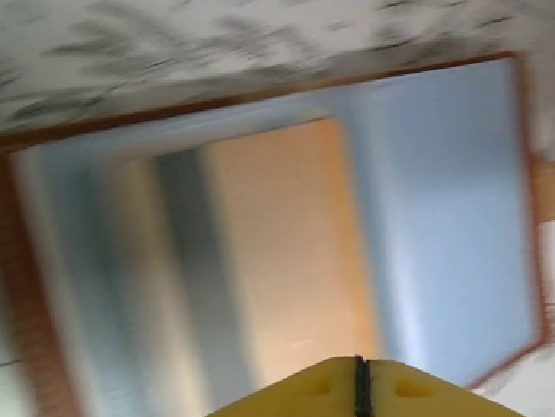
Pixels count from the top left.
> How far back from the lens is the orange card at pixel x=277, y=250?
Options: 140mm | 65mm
140mm
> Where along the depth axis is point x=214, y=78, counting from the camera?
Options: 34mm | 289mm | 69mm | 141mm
141mm
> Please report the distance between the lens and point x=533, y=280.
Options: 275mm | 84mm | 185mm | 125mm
185mm
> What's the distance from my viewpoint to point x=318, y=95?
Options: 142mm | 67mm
142mm
